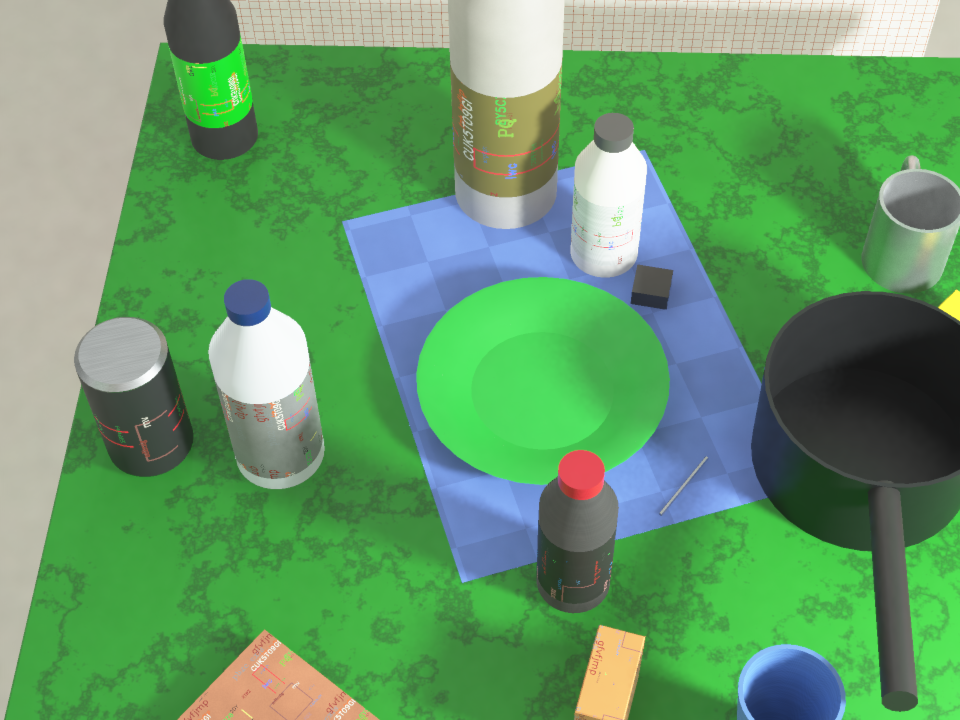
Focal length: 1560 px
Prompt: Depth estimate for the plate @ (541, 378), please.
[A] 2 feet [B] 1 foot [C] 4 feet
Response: C

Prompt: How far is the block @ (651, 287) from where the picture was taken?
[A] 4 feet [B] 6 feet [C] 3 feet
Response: A

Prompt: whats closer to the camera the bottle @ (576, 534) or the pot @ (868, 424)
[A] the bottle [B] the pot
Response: A

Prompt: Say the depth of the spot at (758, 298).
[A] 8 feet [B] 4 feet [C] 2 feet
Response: B

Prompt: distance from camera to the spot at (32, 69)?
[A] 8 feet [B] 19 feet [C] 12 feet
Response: A

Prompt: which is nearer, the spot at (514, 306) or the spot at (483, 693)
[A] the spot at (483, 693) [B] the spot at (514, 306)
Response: A

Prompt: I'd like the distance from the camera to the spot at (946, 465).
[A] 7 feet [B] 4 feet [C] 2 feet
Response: B

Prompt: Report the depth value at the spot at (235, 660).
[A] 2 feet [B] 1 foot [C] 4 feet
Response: C

